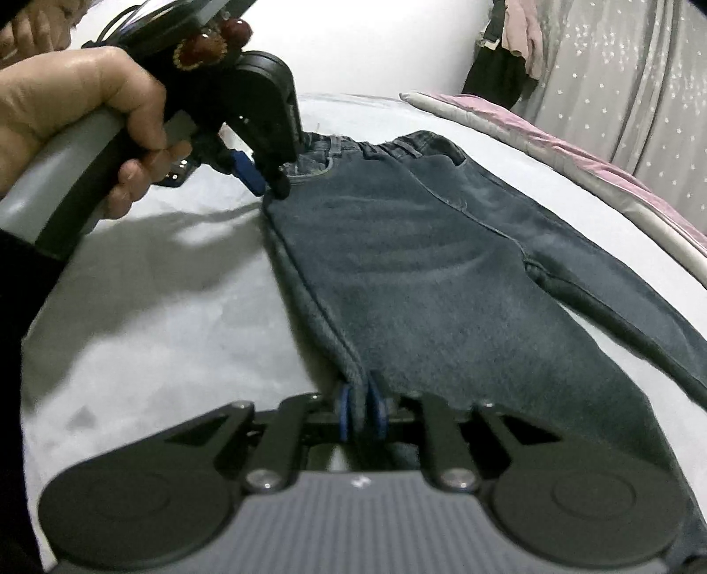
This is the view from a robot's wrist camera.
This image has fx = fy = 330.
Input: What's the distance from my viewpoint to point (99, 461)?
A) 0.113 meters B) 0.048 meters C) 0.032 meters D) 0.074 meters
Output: B) 0.048 meters
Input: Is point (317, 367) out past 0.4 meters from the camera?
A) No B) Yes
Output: A) No
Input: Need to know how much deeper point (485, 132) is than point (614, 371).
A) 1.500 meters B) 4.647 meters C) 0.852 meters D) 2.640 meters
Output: C) 0.852 meters
